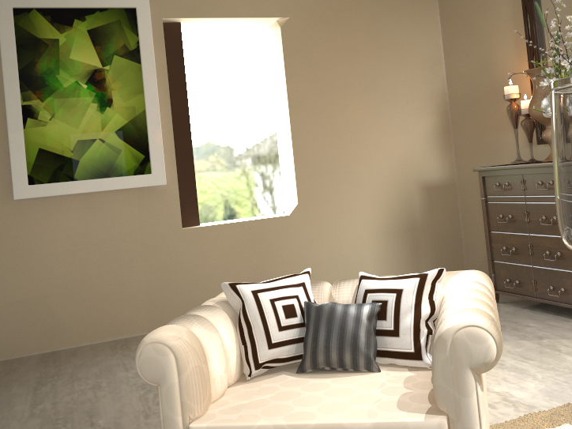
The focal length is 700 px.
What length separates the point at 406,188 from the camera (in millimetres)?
4996

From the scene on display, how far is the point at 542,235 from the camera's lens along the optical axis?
12.1 ft

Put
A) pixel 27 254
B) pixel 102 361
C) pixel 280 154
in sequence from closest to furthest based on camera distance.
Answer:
1. pixel 102 361
2. pixel 27 254
3. pixel 280 154

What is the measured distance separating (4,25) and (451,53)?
299cm

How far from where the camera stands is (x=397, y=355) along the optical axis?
6.08ft

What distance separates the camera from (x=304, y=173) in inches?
186

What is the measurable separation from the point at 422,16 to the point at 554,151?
4174 mm

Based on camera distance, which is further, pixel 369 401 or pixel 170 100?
pixel 170 100

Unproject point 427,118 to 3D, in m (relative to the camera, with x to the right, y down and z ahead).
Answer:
(1.04, -0.70, 5.05)

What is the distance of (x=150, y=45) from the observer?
4297mm

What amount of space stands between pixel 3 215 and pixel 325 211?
6.56ft

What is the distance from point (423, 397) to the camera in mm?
1625

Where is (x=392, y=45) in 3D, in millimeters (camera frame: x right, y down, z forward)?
(766, -1219, 4935)

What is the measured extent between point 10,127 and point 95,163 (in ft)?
1.65

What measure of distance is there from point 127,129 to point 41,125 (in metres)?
0.49

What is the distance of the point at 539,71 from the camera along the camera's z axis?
375cm

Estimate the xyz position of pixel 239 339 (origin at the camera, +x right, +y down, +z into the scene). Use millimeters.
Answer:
(-124, 337, 1952)

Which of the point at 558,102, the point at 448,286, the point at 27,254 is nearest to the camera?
the point at 558,102

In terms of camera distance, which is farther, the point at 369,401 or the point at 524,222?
the point at 524,222

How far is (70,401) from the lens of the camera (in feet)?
10.4

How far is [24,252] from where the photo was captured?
415 centimetres

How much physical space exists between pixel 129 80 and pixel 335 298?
268 centimetres

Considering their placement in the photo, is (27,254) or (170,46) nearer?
(27,254)
